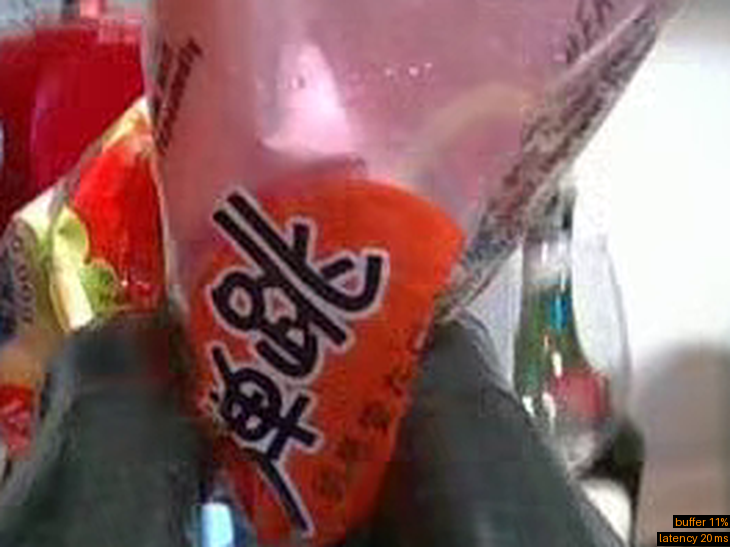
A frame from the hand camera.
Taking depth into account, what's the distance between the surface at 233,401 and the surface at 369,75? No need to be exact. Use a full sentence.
A straight line from the surface at 233,401 to the surface at 369,75 would be 2 centimetres long.
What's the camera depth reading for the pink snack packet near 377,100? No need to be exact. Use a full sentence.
From the viewpoint of this photo, the pink snack packet near 377,100 is 6 centimetres away.
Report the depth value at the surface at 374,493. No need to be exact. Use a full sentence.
From the viewpoint of this photo, the surface at 374,493 is 7 centimetres away.
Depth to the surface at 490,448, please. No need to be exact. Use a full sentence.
The surface at 490,448 appears at a camera distance of 7 centimetres.
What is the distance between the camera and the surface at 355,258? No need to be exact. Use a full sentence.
The surface at 355,258 lies at roughly 6 centimetres from the camera.
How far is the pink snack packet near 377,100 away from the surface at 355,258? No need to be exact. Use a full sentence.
The distance separating the pink snack packet near 377,100 and the surface at 355,258 is roughly 1 centimetre.
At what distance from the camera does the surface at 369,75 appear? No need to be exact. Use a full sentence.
The camera is separated from the surface at 369,75 by 6 centimetres.
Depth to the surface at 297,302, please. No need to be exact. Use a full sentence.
In this image, the depth of the surface at 297,302 is roughly 7 centimetres.
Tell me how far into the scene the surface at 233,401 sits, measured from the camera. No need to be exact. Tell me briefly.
The scene depth at the surface at 233,401 is 7 centimetres.
